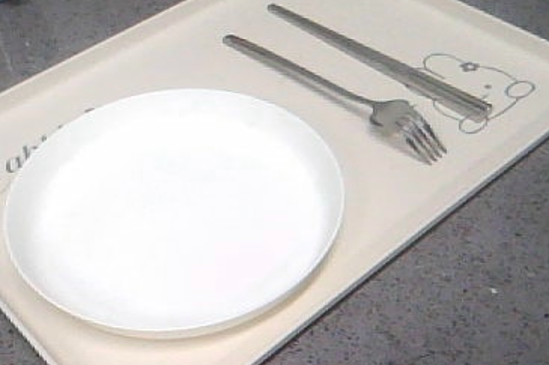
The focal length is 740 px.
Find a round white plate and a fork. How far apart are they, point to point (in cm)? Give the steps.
Round white plate: pixel (173, 211), depth ≈ 41.4 cm
Fork: pixel (394, 114), depth ≈ 45.0 cm
Difference in the image plane ≈ 14.5 cm
Depth difference = 45.0 − 41.4 = 3.6 cm
Straight-line distance = √(difference in the image plane² + depth difference²) = √(14.5² + 3.6²) = 14.9 cm
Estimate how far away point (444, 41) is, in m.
0.508
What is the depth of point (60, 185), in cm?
42.9
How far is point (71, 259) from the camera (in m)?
0.396
